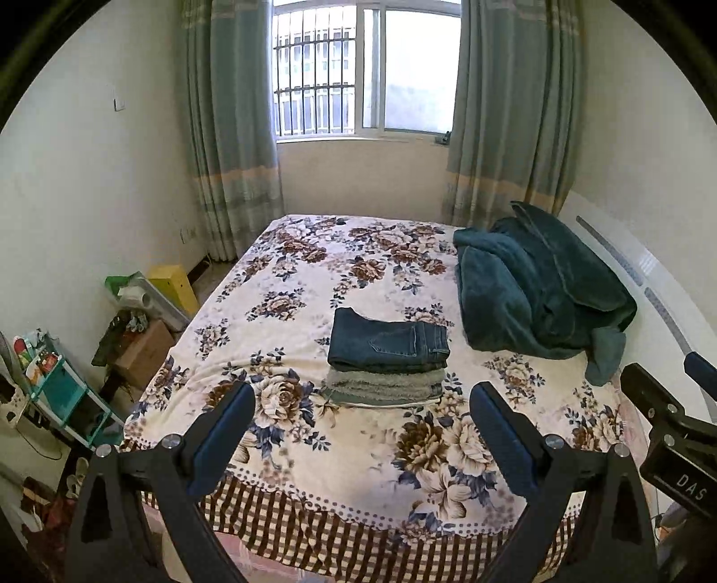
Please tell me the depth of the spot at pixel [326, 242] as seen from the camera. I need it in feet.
4.3
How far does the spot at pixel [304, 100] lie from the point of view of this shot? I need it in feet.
4.8
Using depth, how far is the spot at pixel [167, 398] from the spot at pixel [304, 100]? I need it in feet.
6.1
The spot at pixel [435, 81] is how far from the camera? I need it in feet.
3.9
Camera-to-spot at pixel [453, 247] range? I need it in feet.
4.2
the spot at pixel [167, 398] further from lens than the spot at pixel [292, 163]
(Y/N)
N
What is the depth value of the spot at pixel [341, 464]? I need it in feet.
1.8
